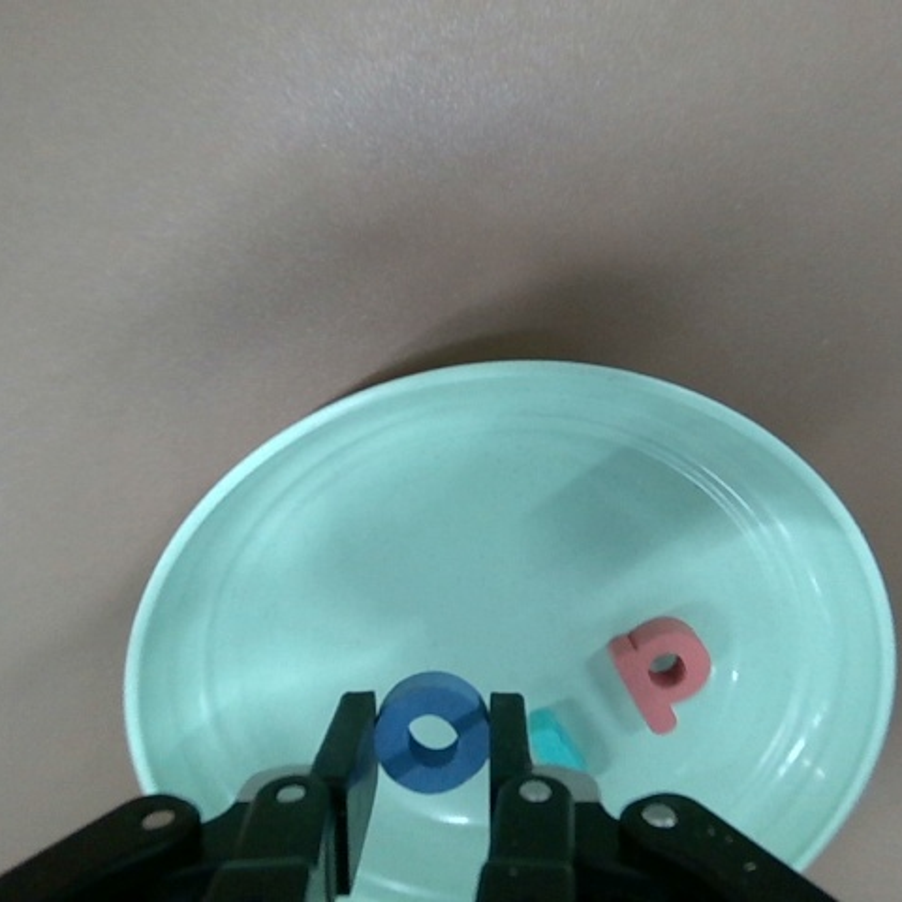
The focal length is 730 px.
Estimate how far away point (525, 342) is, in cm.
17.9
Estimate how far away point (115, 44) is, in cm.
15.4
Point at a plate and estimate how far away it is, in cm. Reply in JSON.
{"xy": [480, 521], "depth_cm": 19.0}
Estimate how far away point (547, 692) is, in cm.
20.9
